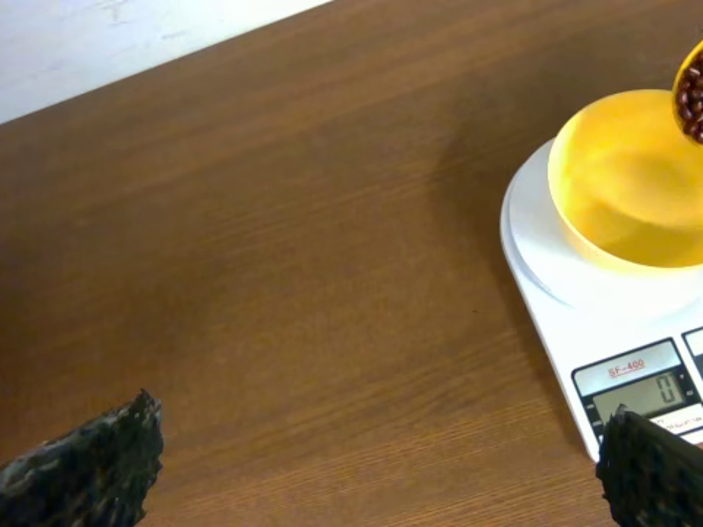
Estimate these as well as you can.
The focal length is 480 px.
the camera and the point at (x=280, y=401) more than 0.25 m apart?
Yes.

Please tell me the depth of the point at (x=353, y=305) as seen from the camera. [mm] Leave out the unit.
368

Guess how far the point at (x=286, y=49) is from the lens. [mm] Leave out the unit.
488

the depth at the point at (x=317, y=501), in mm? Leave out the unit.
322

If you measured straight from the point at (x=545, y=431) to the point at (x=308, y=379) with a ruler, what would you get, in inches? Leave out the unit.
6.7

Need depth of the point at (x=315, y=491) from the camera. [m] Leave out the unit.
0.325

